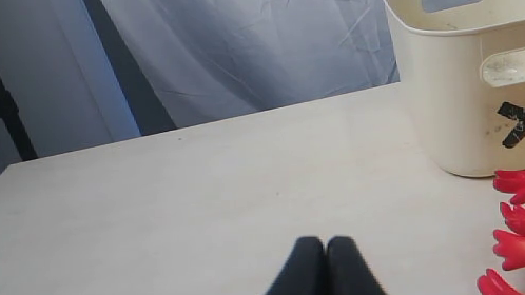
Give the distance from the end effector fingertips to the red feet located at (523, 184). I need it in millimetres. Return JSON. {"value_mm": 245}
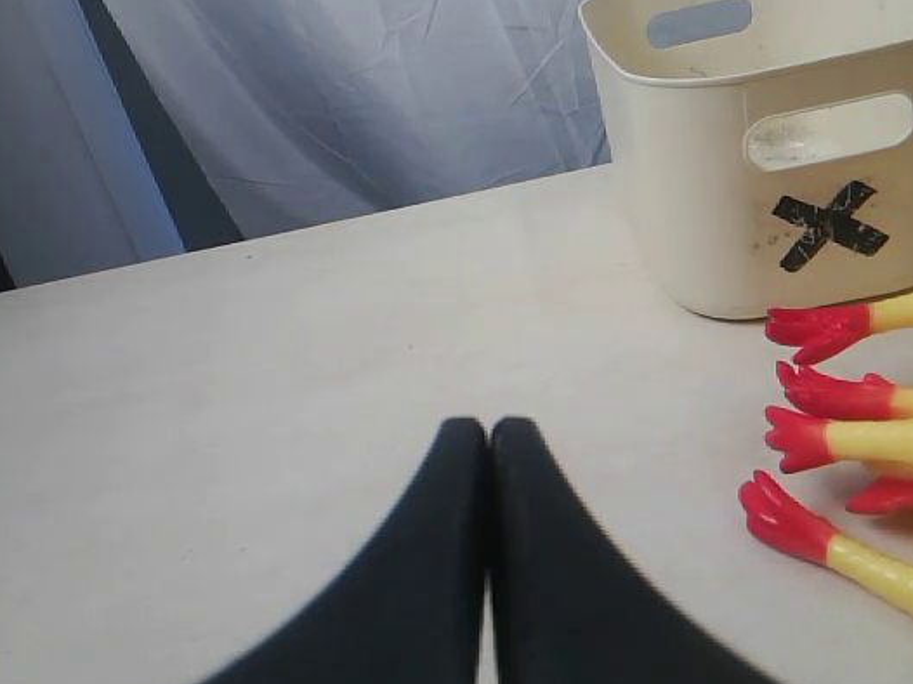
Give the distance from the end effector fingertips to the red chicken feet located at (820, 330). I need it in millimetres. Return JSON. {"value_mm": 251}
